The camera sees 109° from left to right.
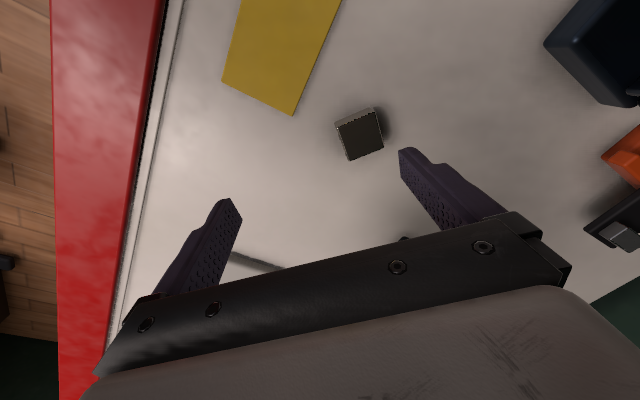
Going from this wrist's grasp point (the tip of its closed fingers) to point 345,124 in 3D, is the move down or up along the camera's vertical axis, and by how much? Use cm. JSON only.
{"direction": "up", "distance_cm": 8.2}

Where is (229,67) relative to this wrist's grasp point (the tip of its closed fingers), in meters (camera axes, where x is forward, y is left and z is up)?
(0.106, 0.098, 0.140)

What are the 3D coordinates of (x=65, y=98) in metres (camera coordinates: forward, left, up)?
(0.258, 0.284, 0.113)

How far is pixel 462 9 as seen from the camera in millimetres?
248

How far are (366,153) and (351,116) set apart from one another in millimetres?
50

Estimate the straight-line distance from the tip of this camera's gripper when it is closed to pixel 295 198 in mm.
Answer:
211

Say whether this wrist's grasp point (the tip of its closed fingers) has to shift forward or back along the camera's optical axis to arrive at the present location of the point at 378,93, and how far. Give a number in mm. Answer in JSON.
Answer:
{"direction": "forward", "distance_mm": 135}

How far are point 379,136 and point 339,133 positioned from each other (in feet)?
0.17

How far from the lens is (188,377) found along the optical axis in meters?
0.05

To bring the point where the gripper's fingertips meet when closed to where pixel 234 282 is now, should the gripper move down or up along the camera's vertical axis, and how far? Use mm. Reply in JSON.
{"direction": "down", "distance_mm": 33}

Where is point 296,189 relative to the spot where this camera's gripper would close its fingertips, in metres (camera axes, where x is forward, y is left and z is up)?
(0.200, 0.032, 0.008)

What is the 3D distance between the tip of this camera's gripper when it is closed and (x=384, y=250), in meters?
0.09

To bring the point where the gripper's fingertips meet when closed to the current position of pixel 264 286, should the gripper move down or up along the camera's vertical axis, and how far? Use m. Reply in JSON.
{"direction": "down", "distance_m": 0.033}

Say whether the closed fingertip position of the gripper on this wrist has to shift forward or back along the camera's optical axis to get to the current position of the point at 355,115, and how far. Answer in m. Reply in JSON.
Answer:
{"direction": "forward", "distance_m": 0.134}

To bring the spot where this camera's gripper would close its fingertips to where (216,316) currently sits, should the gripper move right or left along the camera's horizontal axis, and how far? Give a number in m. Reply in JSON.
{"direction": "left", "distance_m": 0.024}

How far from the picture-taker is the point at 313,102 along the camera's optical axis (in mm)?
288

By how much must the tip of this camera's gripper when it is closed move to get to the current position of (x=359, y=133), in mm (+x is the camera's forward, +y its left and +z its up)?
(132, -52, 73)

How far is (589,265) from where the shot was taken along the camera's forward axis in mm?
494

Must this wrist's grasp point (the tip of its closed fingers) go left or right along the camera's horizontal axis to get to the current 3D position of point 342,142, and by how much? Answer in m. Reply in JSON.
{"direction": "right", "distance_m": 0.032}

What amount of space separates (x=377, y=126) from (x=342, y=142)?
0.05 metres
